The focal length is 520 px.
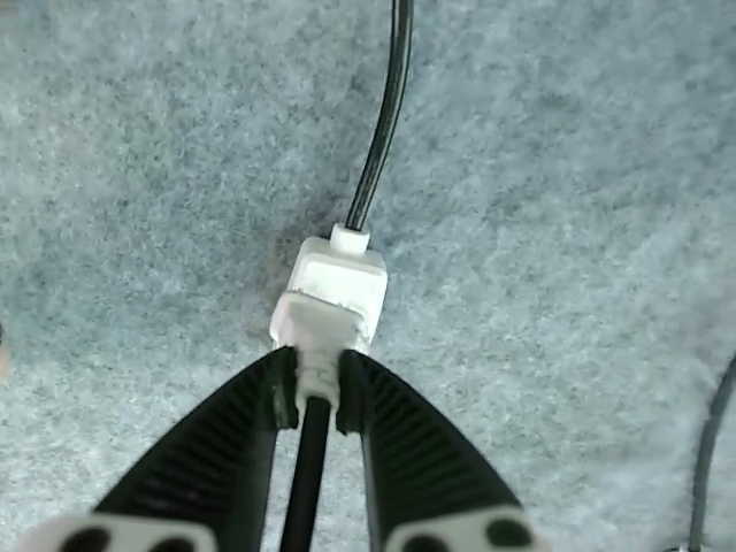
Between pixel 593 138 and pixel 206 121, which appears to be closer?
pixel 206 121

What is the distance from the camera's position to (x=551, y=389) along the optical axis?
244 mm

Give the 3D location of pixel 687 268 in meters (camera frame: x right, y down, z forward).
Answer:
(0.144, -0.001, 0.231)

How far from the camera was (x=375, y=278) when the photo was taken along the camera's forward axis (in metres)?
0.15

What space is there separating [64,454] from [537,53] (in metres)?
0.23

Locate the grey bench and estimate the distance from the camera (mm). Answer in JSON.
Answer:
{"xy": [575, 230], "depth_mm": 208}

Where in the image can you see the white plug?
(308,336)

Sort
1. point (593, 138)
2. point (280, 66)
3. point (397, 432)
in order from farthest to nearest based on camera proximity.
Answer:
point (593, 138) → point (280, 66) → point (397, 432)

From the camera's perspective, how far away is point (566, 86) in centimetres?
18.2

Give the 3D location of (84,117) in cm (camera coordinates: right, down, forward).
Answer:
(-8.0, -4.4, 15.2)

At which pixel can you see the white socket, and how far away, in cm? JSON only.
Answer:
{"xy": [342, 277], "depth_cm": 15.3}

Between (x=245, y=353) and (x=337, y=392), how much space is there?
8.8 centimetres

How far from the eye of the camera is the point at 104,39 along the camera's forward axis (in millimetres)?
144

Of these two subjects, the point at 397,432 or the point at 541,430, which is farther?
the point at 541,430

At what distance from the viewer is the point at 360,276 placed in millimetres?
154

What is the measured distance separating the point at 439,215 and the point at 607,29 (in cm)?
8.3

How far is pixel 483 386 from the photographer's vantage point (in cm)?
23.4

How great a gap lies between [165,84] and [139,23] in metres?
0.02

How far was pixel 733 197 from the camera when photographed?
8.70 inches

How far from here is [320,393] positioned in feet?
0.39
